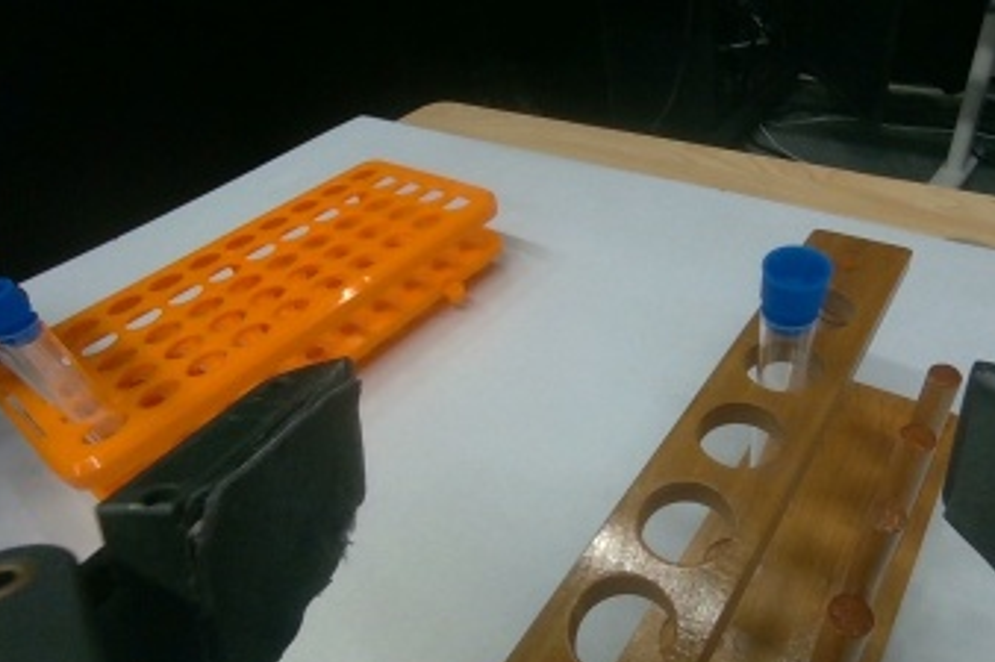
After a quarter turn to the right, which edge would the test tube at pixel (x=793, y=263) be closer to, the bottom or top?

Bottom

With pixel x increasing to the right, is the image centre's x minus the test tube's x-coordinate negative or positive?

Negative

